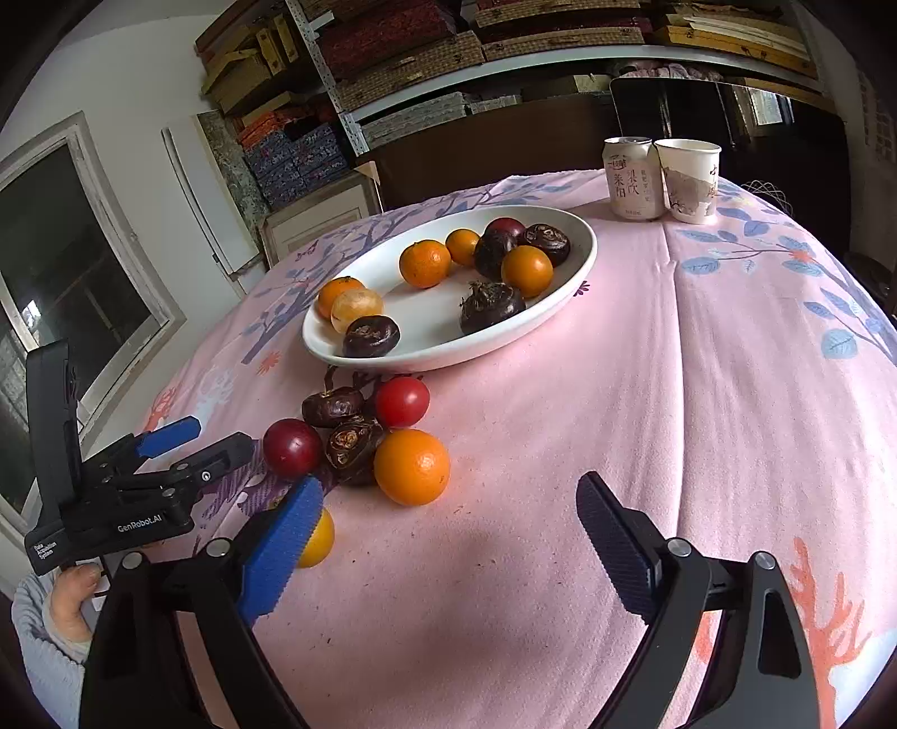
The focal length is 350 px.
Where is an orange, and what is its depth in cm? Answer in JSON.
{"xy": [412, 464], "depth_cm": 14.4}
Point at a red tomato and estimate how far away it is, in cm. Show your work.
Location: (403, 401)
Endpoints: (375, 402), (429, 402)
Apparent size = 429 − 375 = 54 px
Real size ≈ 3.1 cm
Distance = focal length × real size ÷ apparent size = 350 × 3.1 ÷ 54 = 20.1 cm
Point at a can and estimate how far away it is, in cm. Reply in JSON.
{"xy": [630, 158], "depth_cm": 25.7}
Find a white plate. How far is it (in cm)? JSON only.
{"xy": [434, 307], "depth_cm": 27.8}
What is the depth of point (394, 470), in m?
0.14
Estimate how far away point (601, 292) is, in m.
0.23
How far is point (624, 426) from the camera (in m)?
0.15
